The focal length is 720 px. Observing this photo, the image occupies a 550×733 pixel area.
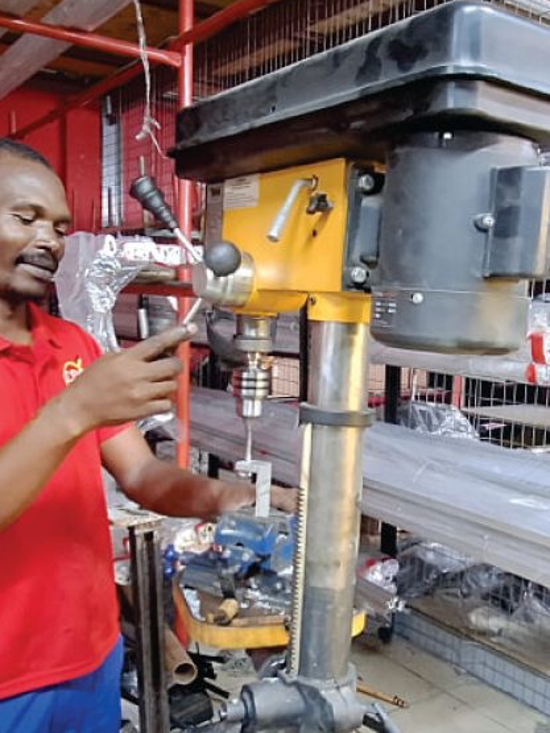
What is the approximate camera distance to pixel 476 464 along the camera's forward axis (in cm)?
229

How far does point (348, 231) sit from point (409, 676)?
2366mm

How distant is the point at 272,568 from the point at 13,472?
3.39ft

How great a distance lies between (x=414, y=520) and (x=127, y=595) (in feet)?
2.91

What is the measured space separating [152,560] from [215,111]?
4.54ft

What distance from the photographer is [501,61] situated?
477 millimetres

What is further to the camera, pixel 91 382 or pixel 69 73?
pixel 69 73

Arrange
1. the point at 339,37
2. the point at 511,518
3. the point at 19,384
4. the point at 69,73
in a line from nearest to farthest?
the point at 19,384 → the point at 511,518 → the point at 339,37 → the point at 69,73

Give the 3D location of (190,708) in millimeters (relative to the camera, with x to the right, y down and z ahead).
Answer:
(-251, 1022, 2151)

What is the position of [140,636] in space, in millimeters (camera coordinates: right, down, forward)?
(-339, 682, 1827)

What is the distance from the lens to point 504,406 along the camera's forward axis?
10.9 ft

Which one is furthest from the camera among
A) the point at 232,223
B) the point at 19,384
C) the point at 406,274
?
the point at 19,384

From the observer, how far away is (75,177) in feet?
15.3

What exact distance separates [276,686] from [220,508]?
54 centimetres

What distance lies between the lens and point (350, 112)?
20.9 inches

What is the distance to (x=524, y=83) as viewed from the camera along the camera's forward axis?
0.49 meters

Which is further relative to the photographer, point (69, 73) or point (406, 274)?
point (69, 73)

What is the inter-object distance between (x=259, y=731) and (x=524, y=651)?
89.4 inches

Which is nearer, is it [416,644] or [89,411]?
[89,411]

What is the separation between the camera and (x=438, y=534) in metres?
2.15

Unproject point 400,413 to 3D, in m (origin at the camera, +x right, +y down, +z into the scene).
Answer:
(0.55, 0.20, 3.14)

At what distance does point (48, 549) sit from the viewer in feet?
3.59

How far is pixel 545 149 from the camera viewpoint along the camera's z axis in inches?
22.4
